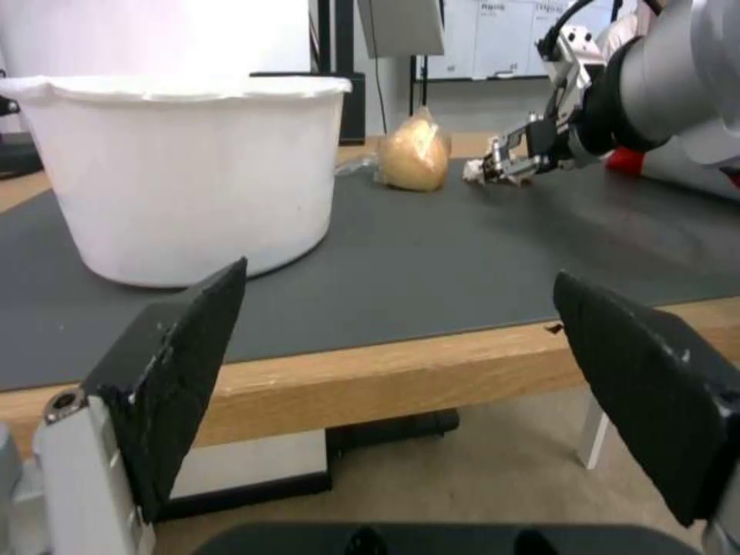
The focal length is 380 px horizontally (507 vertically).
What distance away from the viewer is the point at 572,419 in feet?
4.309

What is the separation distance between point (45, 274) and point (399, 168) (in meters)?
0.313

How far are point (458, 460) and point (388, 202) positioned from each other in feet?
3.173

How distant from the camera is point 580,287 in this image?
0.111m

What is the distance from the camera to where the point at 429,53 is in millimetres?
1749

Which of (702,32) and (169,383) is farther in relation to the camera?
(702,32)

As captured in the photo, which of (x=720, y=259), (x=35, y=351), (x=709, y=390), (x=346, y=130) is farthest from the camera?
(x=346, y=130)

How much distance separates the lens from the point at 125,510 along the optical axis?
6.1 cm

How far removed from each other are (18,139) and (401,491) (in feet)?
3.406

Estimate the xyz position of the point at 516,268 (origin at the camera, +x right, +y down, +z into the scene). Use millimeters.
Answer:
(107, -5, 273)

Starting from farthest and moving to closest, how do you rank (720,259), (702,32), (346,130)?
1. (346,130)
2. (720,259)
3. (702,32)

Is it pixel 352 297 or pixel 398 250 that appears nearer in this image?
pixel 352 297

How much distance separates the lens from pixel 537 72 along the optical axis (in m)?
2.795

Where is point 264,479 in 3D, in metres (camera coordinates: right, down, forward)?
(-0.297, 0.426, 1.042)

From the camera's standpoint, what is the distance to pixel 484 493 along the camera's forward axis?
3.595ft

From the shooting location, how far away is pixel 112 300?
0.232 m

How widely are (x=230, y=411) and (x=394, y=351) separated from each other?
0.282 feet

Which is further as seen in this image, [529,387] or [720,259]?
[720,259]

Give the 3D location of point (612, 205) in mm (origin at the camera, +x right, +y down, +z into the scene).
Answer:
(258, -57, 396)

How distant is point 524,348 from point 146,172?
21.9 cm

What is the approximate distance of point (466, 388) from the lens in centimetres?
20.4

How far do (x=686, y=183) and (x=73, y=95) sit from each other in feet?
1.878

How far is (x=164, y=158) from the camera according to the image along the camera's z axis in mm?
200
